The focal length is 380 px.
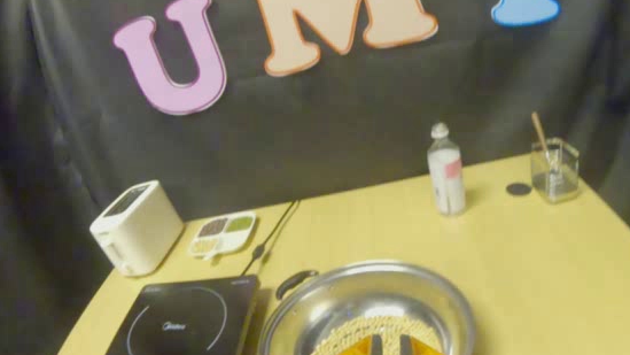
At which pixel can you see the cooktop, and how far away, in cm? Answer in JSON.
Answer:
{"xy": [177, 353], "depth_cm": 48.1}

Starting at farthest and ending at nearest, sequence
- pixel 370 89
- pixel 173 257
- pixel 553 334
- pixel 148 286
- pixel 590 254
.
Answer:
pixel 173 257, pixel 370 89, pixel 148 286, pixel 590 254, pixel 553 334

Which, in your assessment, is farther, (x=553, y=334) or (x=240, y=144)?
(x=240, y=144)

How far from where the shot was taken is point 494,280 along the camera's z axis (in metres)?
0.488

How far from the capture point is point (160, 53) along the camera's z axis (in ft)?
2.435

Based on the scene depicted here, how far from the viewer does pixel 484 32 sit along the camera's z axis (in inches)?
26.40

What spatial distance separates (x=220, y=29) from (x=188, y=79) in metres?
0.149

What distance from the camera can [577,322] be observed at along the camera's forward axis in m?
0.354

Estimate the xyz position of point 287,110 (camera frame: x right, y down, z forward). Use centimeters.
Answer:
(-6.4, -16.7, 80.7)

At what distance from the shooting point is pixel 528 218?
59.3 cm

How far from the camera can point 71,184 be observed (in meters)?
0.940

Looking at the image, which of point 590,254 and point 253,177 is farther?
point 253,177

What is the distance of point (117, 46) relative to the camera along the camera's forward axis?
2.407ft

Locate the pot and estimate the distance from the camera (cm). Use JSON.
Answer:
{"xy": [366, 322], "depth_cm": 49.7}

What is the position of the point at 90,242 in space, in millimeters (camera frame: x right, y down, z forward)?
(-744, 226, 1019)

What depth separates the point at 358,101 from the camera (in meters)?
0.781

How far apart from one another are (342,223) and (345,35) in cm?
45.0

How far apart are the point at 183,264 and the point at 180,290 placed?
20.0cm

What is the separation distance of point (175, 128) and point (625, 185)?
3.965 ft
